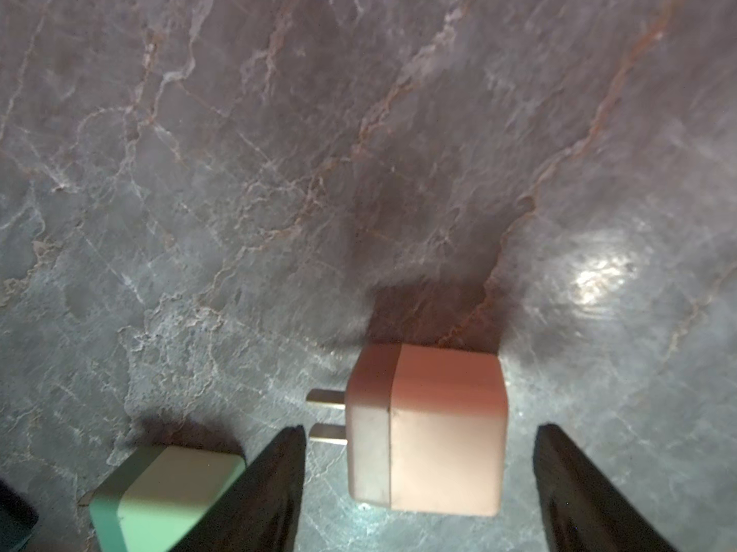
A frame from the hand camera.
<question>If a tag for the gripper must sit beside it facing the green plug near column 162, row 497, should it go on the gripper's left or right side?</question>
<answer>Left</answer>
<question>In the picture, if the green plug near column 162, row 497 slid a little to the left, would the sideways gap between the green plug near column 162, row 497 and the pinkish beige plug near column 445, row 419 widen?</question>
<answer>Yes</answer>
